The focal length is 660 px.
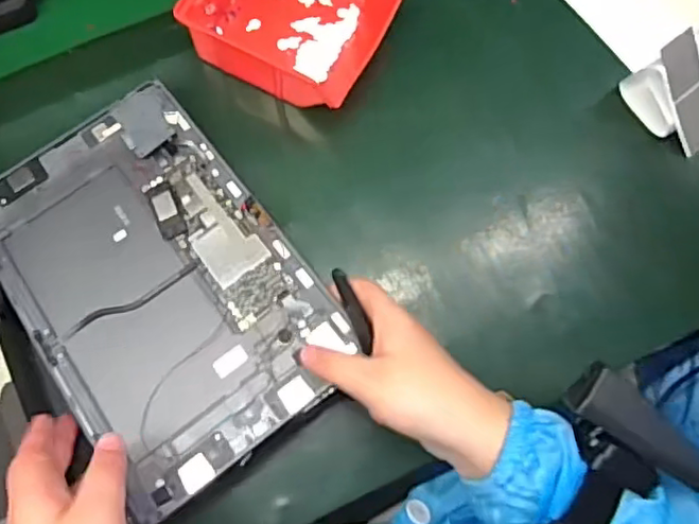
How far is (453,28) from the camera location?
20.22 inches

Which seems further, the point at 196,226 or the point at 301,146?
the point at 301,146

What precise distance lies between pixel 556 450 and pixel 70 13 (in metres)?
0.47

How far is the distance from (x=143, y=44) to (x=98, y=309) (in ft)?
0.76

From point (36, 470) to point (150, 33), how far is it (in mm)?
346

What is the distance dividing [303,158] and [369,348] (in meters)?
0.17

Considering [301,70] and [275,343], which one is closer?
[275,343]

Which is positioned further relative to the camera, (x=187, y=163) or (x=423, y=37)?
(x=423, y=37)

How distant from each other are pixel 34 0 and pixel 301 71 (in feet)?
0.75

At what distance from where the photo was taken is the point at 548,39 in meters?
0.52

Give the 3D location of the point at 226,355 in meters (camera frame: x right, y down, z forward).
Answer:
(-0.077, 0.057, 0.414)

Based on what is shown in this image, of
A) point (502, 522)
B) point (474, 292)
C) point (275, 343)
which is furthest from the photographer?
point (474, 292)

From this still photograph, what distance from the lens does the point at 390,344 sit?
39.2 cm

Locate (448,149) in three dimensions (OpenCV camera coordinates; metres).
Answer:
(0.075, -0.088, 0.503)

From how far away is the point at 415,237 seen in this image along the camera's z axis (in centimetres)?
48.2

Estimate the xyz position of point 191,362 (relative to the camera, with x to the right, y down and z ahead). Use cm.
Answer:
(-9.9, 6.1, 41.4)

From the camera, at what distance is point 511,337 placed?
466 mm

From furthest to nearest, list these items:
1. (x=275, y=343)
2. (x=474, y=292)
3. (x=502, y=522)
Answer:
(x=474, y=292), (x=275, y=343), (x=502, y=522)

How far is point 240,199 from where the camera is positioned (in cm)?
44.4

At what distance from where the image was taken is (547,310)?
0.47 m

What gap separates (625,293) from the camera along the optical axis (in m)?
0.48

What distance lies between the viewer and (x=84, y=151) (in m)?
0.46

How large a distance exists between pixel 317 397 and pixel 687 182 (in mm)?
310
